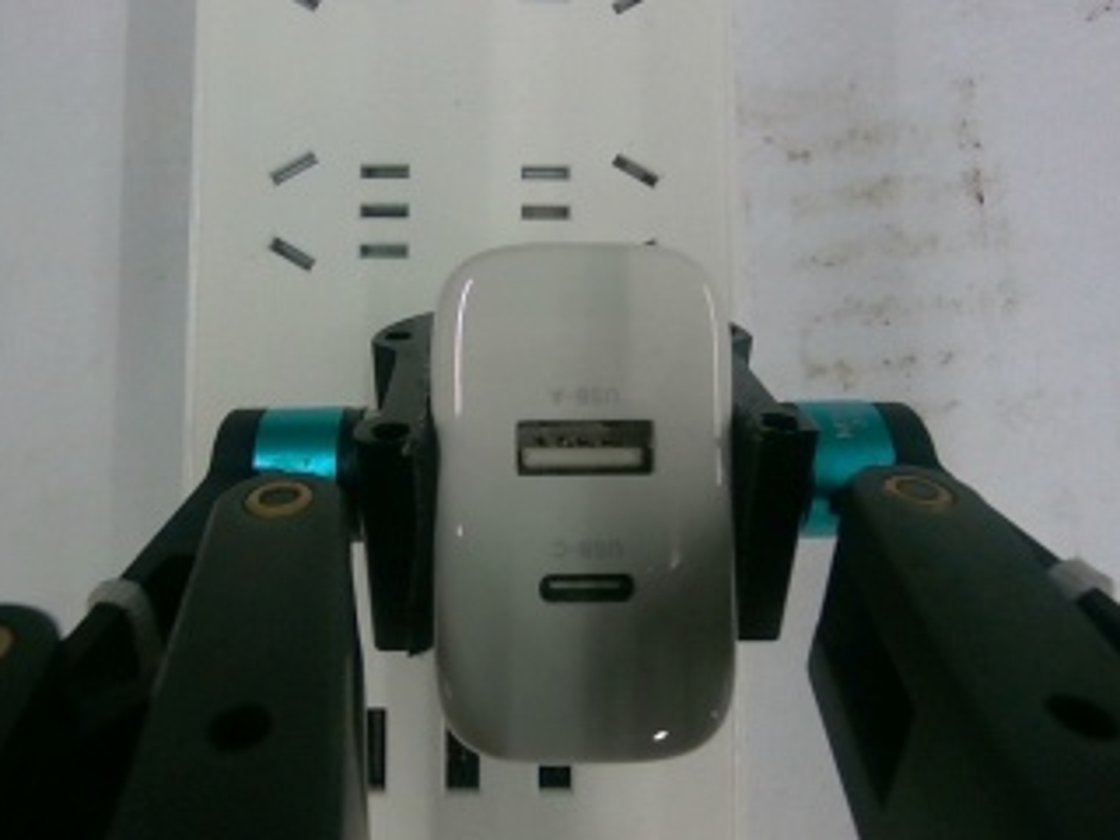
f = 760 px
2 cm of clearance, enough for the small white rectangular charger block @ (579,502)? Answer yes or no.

no

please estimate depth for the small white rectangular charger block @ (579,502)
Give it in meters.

0.088 m, roughly.

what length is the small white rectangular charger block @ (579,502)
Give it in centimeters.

That's around 6.0 cm.

